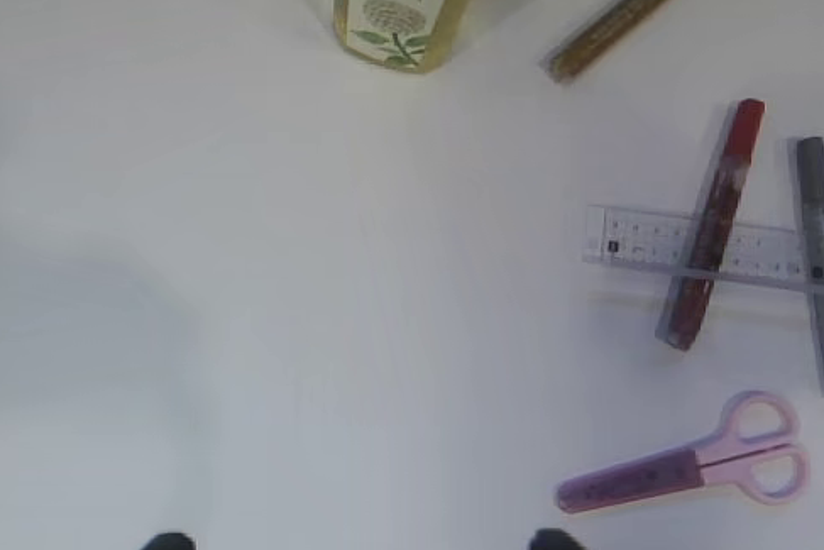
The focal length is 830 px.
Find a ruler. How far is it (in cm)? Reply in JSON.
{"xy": [623, 237], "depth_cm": 41.4}
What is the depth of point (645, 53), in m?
0.429
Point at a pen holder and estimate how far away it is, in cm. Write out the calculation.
Location: (398, 29)
Edge pixels: (337, 32), (455, 32)
Apparent span = 455 - 337 = 118 px
Actual span ~ 5.6 cm
Distance = focal length * actual span / apparent span = 830 * 5.6 / 118 = 39.4 cm
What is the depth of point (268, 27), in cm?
41.7
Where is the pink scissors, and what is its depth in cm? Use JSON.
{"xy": [725, 457], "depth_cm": 40.1}
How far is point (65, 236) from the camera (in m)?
0.398
